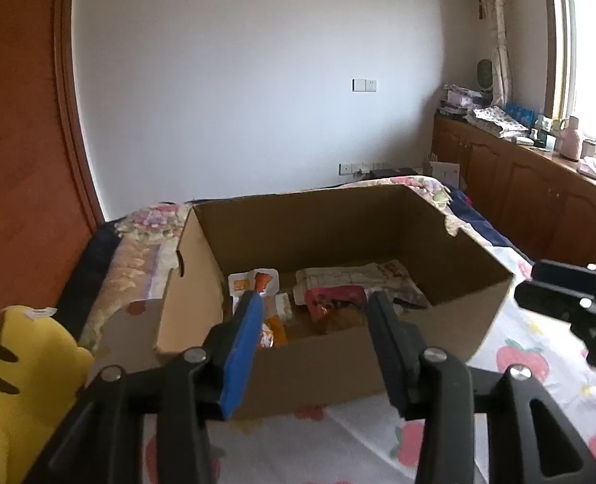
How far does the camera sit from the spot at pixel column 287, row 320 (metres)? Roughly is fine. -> about 0.3 meters
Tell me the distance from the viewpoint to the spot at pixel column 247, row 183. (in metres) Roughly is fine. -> about 2.0 meters
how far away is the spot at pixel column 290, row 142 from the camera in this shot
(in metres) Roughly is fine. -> about 1.9 meters
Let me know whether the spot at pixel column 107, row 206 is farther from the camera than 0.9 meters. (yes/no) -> yes
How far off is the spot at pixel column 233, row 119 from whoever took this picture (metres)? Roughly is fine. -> about 1.7 meters
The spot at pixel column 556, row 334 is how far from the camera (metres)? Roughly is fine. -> about 0.3 meters
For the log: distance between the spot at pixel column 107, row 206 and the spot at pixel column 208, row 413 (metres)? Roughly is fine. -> about 2.3 meters
